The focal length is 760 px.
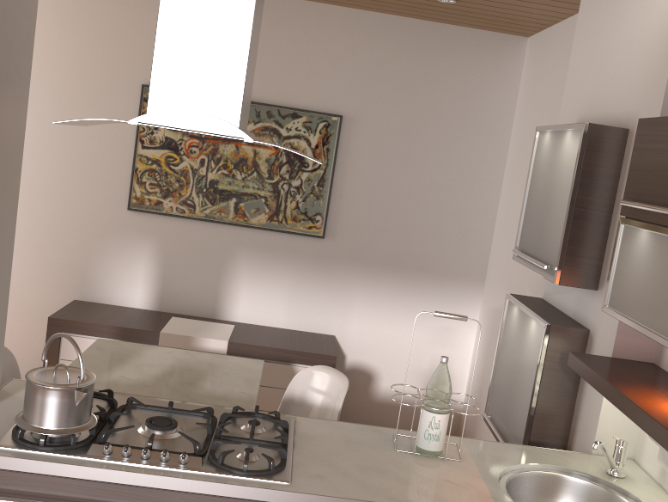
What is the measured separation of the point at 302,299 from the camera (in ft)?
16.5

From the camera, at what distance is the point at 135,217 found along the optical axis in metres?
4.93

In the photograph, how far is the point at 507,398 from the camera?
319cm

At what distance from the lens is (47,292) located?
498 cm

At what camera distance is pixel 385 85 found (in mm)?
4856

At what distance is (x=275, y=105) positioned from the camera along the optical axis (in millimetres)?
4836

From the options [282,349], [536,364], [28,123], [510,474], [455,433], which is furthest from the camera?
[455,433]

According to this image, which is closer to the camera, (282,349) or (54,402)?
(54,402)

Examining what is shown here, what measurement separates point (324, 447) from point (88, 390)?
0.73 metres

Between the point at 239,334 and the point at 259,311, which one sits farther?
the point at 259,311

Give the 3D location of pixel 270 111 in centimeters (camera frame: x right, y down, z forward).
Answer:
(-40, -89, 484)

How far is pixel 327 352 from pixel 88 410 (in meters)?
2.53

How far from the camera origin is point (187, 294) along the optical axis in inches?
197

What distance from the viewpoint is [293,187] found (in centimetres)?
492

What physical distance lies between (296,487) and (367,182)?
3.09 metres

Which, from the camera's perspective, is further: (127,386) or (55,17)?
(55,17)

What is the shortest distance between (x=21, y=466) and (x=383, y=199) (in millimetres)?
3292

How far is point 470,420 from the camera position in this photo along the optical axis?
16.1ft

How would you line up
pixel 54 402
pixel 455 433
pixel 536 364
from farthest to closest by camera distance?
pixel 455 433 > pixel 536 364 > pixel 54 402

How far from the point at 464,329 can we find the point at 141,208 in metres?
2.26

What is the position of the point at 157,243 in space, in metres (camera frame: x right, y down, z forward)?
(-1.14, -0.05, 4.96)

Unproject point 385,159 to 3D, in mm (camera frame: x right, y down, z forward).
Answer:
(331, -593, 4922)

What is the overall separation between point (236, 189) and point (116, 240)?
2.78 feet
